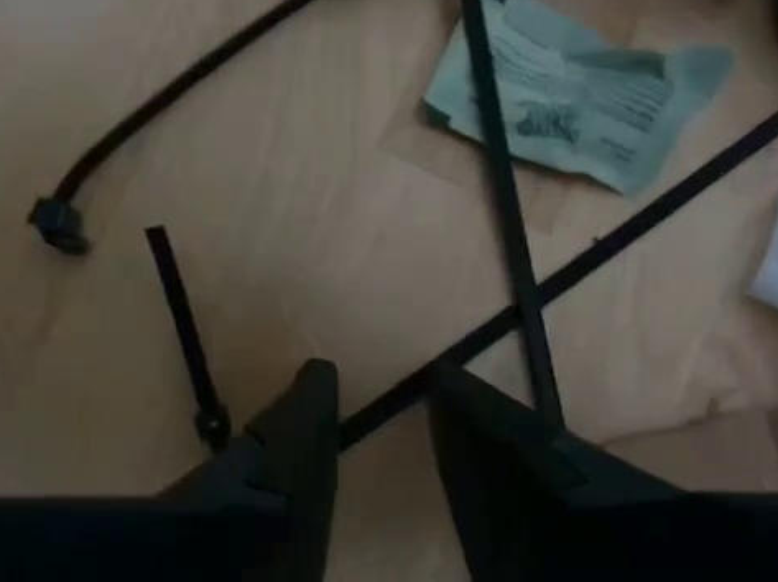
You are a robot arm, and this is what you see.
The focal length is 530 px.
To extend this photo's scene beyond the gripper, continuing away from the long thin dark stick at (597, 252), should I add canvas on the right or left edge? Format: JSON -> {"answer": "left"}
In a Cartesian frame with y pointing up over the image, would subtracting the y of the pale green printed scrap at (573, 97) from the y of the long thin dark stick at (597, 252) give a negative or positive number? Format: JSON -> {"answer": "negative"}
